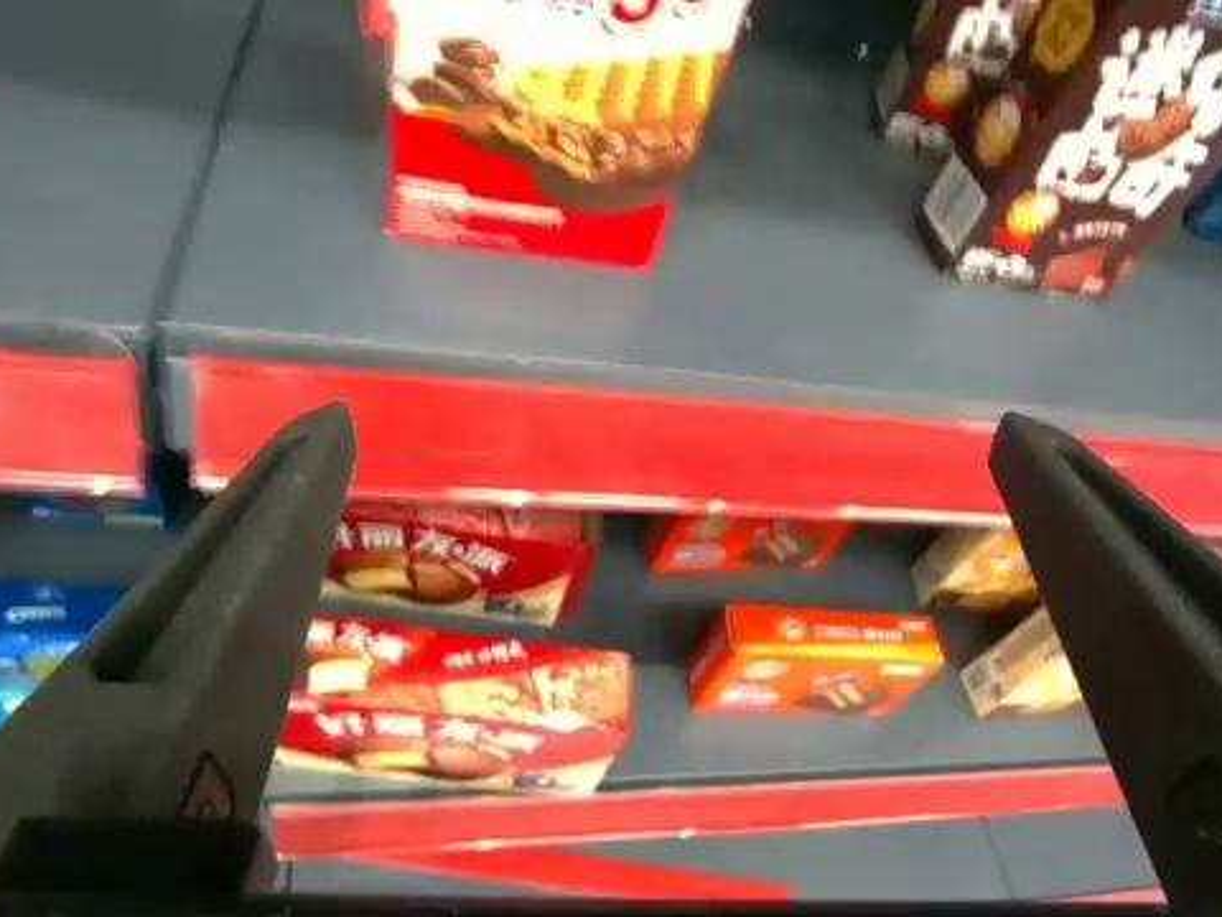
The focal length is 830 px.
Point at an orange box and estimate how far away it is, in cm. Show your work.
Position in the image: (813, 655)
Edge pixels: (694, 657), (943, 661)
Span in pixels = sqrt((943 - 694)**2 + (661 - 657)**2) = 249 px
Actual span ~ 19.5 cm
Distance from the camera = focal length * actual span / span in pixels = 830 * 19.5 / 249 = 65.0 cm
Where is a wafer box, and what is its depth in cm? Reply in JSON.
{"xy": [548, 128], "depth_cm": 27.2}
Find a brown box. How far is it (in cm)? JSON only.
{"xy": [1108, 128], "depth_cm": 32.0}
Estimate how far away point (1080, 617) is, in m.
0.100
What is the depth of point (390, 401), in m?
0.251
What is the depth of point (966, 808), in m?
0.707
